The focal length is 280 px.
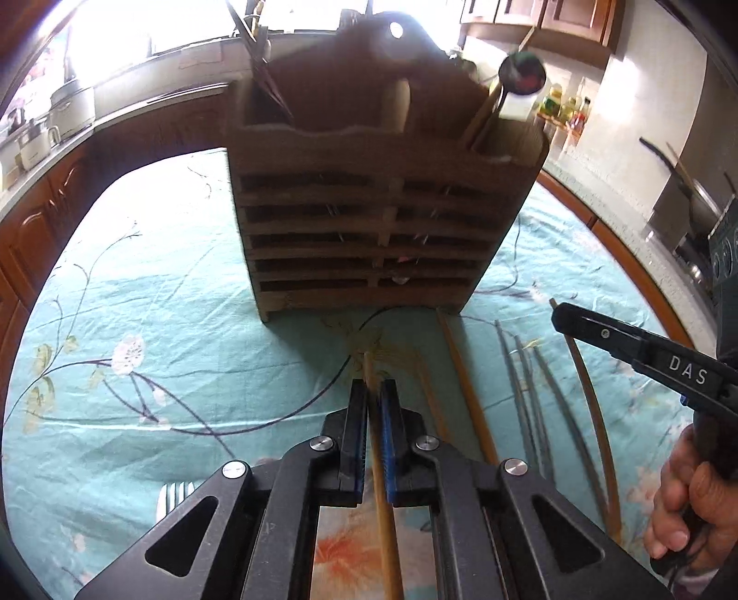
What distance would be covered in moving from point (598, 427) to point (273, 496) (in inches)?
9.15

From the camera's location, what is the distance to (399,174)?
113mm

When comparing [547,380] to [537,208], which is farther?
[537,208]

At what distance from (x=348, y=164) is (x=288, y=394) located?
11.9 cm

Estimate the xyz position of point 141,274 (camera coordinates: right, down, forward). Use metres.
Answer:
(-0.191, -0.038, 0.184)

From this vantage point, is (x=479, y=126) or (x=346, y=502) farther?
(x=479, y=126)

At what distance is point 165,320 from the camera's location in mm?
164

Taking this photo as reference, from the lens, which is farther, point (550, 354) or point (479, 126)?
point (550, 354)

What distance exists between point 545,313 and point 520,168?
159 mm

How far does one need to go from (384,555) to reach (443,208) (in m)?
0.171

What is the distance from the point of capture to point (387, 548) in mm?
107

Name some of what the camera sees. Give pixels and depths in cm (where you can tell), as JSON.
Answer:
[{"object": "dark curved stick", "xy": [595, 416], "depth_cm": 17.2}, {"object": "light wooden chopstick", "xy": [466, 383], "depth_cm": 17.4}, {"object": "ladle", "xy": [521, 74]}, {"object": "wooden handle", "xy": [399, 104], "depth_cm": 9.8}, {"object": "utensil holder", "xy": [369, 222], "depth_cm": 13.4}, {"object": "pale wooden chopstick", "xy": [383, 499]}]

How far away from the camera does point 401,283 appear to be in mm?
177

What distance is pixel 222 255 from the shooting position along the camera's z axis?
20.8 centimetres

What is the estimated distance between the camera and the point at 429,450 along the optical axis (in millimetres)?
77

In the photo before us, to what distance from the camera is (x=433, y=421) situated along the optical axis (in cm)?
15.7

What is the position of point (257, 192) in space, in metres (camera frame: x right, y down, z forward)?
(-0.048, -0.054, 0.108)

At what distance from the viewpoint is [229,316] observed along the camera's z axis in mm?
176
